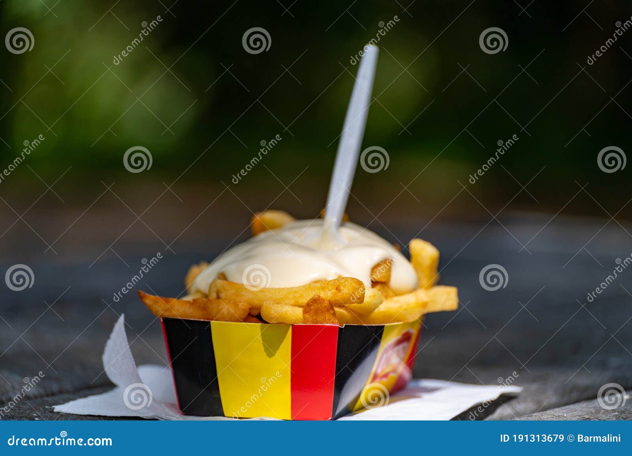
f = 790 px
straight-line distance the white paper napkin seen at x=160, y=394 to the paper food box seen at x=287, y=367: 9.4 centimetres
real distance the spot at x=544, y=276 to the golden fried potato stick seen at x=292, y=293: 19.5 centimetres
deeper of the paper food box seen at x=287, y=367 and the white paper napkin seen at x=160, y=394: the white paper napkin
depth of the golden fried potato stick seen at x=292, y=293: 36.7 centimetres
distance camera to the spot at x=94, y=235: 44.5 centimetres
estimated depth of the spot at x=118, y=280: 45.1 centimetres
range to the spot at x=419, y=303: 40.5 centimetres
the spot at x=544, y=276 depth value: 48.8 centimetres
